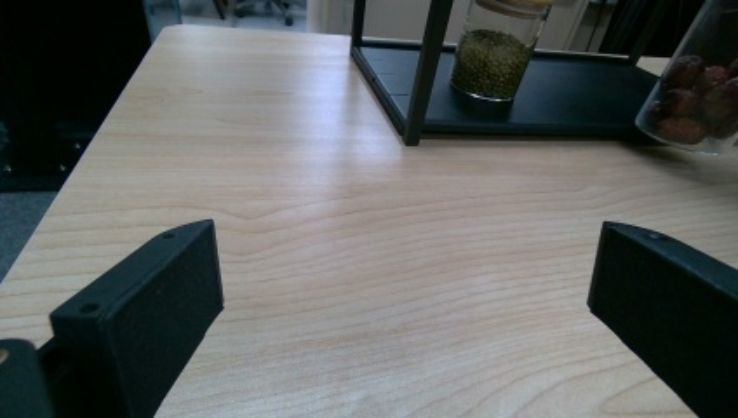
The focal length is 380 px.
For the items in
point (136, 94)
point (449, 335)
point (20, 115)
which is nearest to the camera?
point (449, 335)

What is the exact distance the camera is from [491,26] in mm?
306

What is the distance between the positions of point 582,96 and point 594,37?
170.5 cm

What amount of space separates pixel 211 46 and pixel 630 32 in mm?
1508

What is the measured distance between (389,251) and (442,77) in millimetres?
241

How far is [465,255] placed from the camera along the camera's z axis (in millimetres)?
190

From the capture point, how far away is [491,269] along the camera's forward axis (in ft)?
0.604

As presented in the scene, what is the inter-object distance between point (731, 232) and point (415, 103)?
217 millimetres

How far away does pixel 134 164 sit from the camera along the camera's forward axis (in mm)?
213

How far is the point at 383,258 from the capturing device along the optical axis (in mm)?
180

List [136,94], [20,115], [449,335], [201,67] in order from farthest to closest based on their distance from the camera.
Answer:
[20,115]
[201,67]
[136,94]
[449,335]

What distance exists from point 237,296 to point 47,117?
1250 mm

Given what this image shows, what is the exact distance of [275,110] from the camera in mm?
288

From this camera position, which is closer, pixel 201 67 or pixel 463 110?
pixel 463 110

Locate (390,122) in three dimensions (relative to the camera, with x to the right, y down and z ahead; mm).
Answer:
(17, -68, 298)

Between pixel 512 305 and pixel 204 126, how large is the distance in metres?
0.220

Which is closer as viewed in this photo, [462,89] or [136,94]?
[136,94]

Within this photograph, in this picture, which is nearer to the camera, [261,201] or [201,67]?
[261,201]

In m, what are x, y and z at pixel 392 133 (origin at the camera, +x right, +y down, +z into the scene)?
(0.017, -0.057, 0.284)

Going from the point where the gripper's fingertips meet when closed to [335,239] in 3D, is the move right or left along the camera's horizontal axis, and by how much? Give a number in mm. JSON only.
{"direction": "left", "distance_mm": 26}

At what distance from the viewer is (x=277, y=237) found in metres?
0.182

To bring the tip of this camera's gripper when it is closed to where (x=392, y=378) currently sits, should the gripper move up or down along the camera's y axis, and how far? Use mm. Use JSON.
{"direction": "down", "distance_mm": 53}

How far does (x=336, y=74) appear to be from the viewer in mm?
367

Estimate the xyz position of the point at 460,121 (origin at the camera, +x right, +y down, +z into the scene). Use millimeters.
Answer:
(69, -67, 286)

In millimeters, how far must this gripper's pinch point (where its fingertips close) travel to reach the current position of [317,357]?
59

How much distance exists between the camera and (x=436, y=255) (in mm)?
187

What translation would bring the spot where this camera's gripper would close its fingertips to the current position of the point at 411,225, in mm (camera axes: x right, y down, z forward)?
(13, 1, 89)
